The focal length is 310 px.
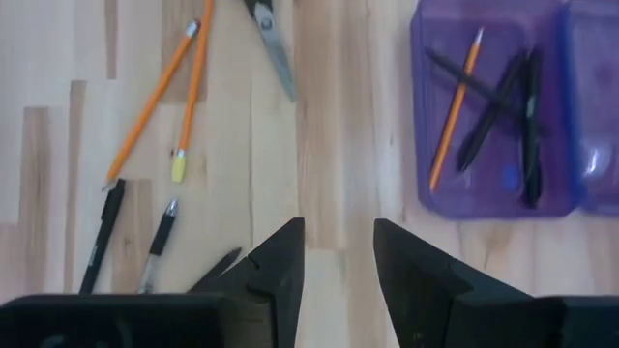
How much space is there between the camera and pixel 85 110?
0.997 ft

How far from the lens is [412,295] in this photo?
0.247 feet

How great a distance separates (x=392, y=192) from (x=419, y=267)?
24.2 cm

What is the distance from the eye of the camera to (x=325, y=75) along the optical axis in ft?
1.034

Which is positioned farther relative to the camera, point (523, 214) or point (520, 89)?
point (520, 89)

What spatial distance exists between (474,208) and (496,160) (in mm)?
55

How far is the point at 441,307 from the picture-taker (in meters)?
0.063

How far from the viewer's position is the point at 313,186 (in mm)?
305

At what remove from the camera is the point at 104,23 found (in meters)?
0.313

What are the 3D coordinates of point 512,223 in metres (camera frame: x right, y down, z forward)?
(0.201, 0.047, 0.307)

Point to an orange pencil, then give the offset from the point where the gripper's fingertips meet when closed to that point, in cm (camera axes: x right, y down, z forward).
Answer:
(455, 107), offset (13.5, -8.7, 20.2)

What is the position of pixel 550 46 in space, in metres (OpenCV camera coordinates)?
(0.238, -0.127, 0.305)

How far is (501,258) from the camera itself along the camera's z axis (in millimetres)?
304

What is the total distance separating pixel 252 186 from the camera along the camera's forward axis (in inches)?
11.93

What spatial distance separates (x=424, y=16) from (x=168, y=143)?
0.284 meters

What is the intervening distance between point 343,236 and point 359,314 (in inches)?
2.94
